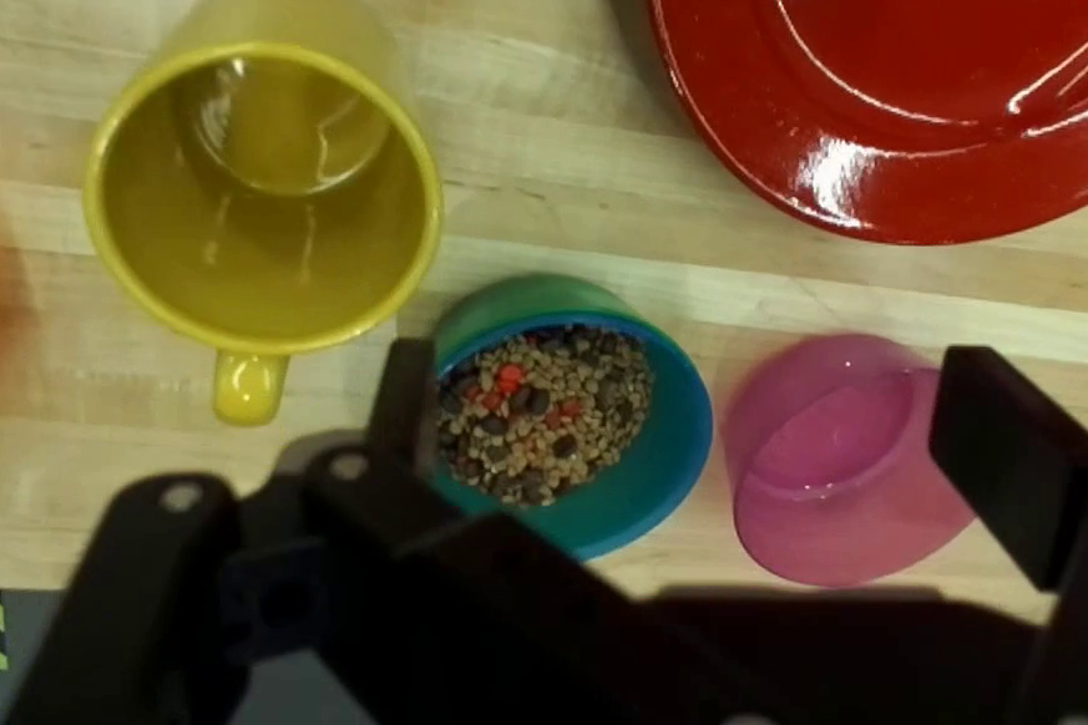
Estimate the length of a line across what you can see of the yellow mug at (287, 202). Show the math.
True size ≈ 8.7 cm
Edges: (157, 53), (387, 318)
Apparent size = √((387 - 157)² + (318 - 53)²) = 351 px
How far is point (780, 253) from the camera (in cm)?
37.8
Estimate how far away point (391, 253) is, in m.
0.263
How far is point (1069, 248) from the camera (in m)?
0.400
